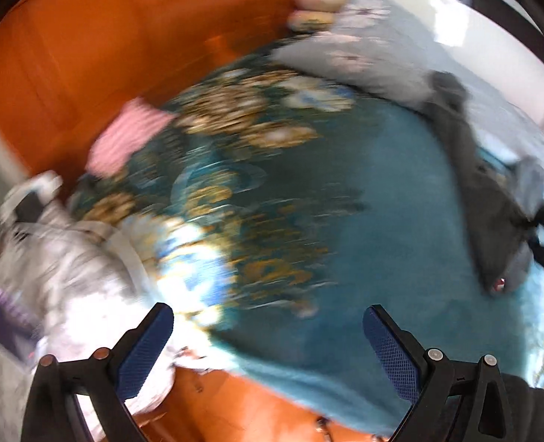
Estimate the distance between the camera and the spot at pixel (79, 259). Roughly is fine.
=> Around 0.18 m
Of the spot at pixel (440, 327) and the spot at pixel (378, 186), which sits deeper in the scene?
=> The spot at pixel (378, 186)
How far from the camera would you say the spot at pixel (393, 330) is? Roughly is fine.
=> Around 0.08 m
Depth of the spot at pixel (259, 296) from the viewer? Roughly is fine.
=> Around 0.25 m
